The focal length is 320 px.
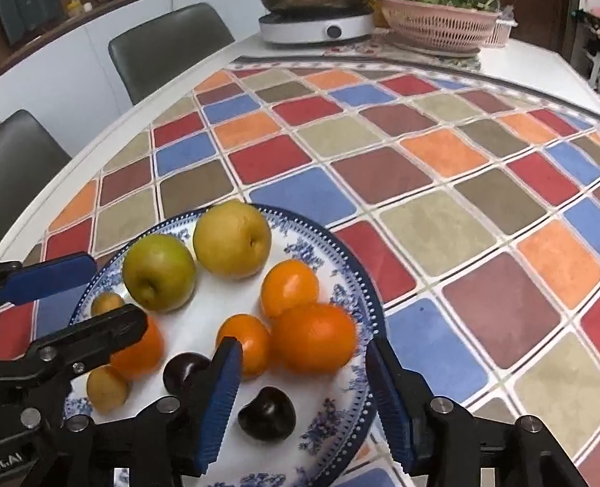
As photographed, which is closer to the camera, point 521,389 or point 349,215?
point 521,389

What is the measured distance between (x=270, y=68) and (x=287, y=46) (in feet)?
0.464

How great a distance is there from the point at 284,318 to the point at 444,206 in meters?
0.158

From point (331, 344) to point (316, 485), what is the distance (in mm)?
68

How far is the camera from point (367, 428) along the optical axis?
12.8 centimetres

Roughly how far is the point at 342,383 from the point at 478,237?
0.145 m

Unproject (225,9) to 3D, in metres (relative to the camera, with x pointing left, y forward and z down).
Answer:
(0.361, 1.218, -1.145)

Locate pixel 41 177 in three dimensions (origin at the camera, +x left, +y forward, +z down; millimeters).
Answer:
(635, 584, -172)

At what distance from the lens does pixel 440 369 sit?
15.4 cm

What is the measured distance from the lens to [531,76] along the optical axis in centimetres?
42.4

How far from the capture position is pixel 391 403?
83 mm

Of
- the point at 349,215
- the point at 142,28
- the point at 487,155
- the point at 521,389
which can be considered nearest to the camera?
the point at 521,389

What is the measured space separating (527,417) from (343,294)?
0.126 meters

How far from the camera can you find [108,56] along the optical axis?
79.8 centimetres

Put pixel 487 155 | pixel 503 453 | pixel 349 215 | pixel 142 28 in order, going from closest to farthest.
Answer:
pixel 503 453 → pixel 349 215 → pixel 487 155 → pixel 142 28

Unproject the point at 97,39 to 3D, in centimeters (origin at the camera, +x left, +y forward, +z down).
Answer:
(66.2, 73.2, -68.1)

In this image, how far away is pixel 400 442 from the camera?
69 millimetres

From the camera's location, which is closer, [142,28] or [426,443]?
[426,443]

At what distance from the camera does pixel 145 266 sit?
6.77 inches

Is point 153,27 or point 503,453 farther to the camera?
point 153,27

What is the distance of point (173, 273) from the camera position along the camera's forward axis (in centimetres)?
17.4

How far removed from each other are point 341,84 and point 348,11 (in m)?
0.262

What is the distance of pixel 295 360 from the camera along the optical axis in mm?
141
